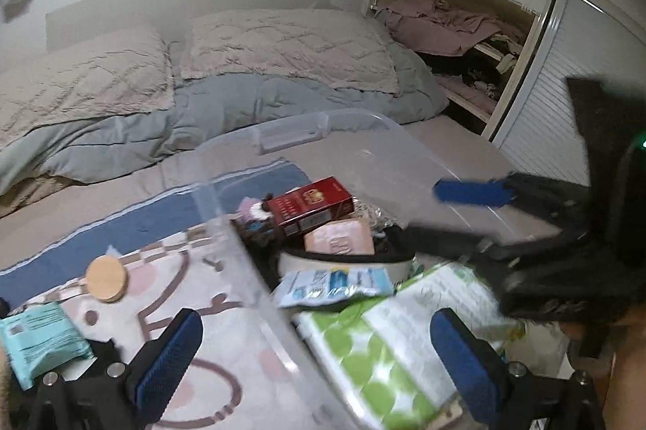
[request] Does the round wooden lid need to move down or up in the image so that it reaches the red box at column 307, row 208?
[reply] Up.
[request] Looking at this image, is the round wooden lid placed to the right or the left of the red box at column 307, row 208?
[reply] Left.
